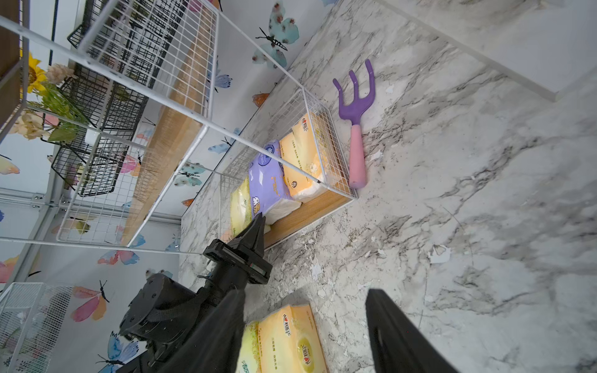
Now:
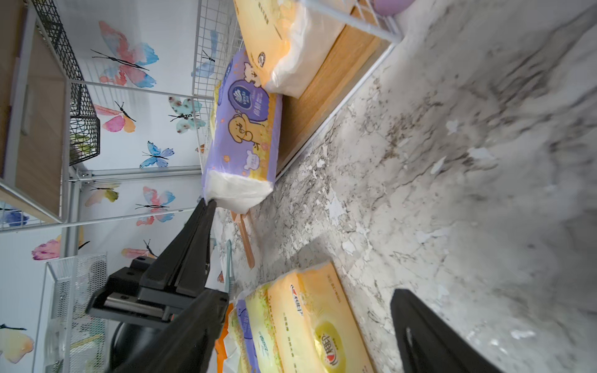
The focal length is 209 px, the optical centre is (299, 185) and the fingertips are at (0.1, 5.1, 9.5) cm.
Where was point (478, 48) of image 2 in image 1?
[382, 213]
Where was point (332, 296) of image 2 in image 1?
[308, 324]
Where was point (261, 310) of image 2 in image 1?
[250, 340]
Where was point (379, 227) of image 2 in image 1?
[340, 281]
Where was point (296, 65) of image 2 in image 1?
[312, 194]
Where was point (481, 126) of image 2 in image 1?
[381, 241]
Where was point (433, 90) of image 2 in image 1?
[367, 223]
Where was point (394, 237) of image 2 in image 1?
[347, 287]
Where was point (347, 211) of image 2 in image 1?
[323, 271]
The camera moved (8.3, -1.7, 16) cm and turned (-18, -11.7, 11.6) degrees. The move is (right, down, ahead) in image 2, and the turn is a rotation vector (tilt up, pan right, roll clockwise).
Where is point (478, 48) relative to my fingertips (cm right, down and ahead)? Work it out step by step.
In image 1: (382, 213)
Lens distortion: small, but non-square pixels can throw off triangulation
Depth ≈ 10.5 cm
Right of the camera ≈ 9.0 cm
Down from the camera ≈ -6.5 cm
From the fingertips = (right, down, depth) - fingertips = (9.0, -6.5, 10.5) - (0.1, 5.1, 9.5) = (8.9, -11.6, 1.0) cm
If I closed now, would that point be between the fingertips? no
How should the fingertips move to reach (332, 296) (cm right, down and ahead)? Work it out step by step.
In image 1: (308, 324)
Lens distortion: small, but non-square pixels can throw off triangulation
Depth ≈ 19.6 cm
Right of the camera ≈ 3.0 cm
Down from the camera ≈ 9.7 cm
From the fingertips = (right, down, depth) - fingertips = (3.0, 9.7, 19.6) - (0.1, 5.1, 9.5) = (2.9, 4.6, 10.1) cm
If I closed now, would that point be between the fingertips? no
